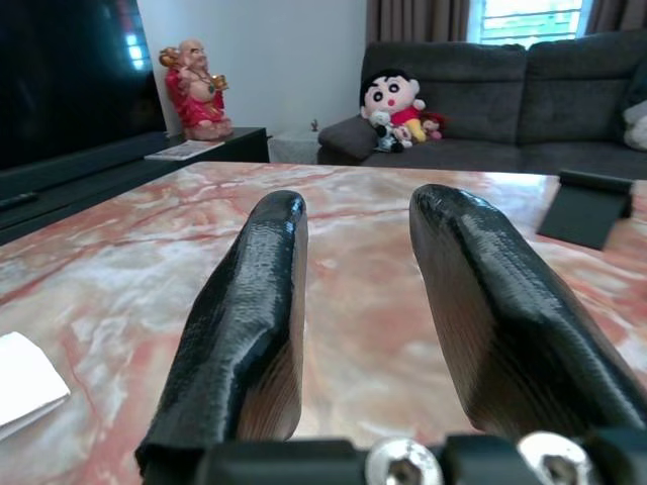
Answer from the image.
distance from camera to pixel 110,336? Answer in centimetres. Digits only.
33.3
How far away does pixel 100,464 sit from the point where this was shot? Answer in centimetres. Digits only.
23.0
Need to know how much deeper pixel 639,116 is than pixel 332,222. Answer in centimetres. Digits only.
95.0
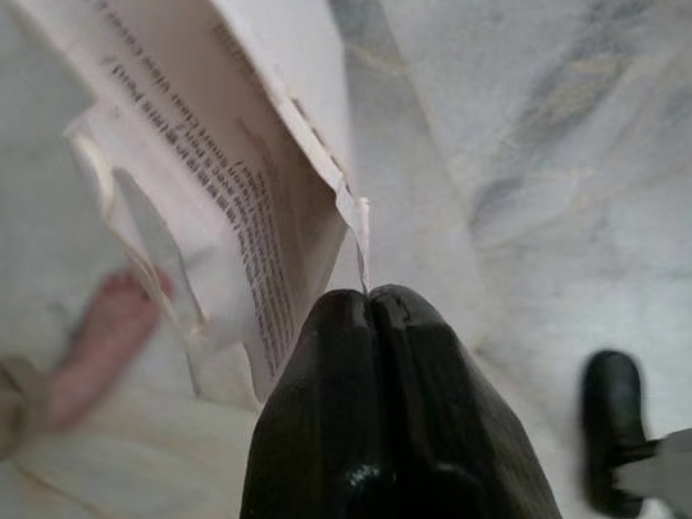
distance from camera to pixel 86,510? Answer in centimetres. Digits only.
63.2
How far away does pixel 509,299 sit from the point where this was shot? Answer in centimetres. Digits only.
63.5
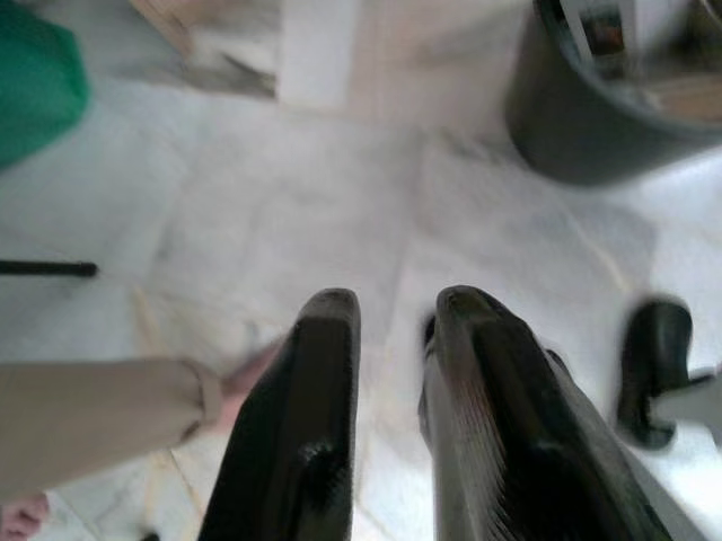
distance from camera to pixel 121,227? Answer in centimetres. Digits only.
76.7
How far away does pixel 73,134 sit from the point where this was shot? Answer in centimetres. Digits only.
84.2
